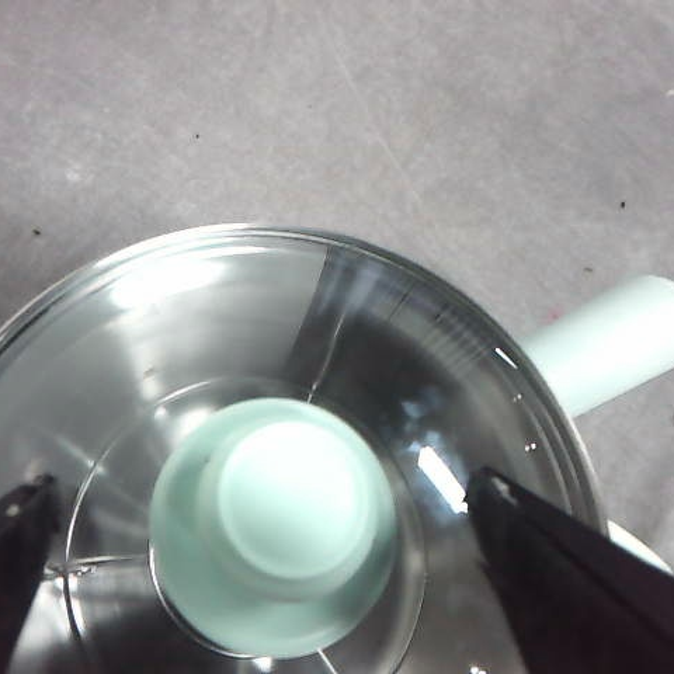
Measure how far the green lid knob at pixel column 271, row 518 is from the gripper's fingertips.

19 millimetres.

